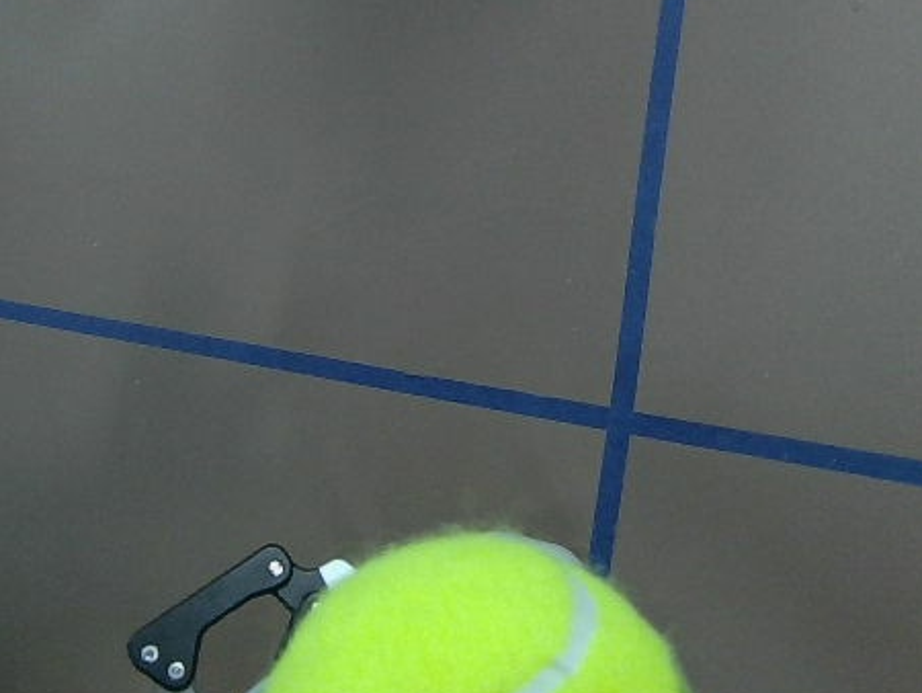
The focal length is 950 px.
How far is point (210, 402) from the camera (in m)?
0.473
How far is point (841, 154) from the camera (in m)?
0.390
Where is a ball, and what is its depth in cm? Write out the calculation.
Location: (470, 663)
Edges: (277, 660), (675, 660)
Apparent span = 675 - 277 = 398 px
Physical span ~ 5.5 cm
Depth = focal length * physical span / apparent span = 950 * 5.5 / 398 = 13.1 cm
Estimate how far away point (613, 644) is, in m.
0.123
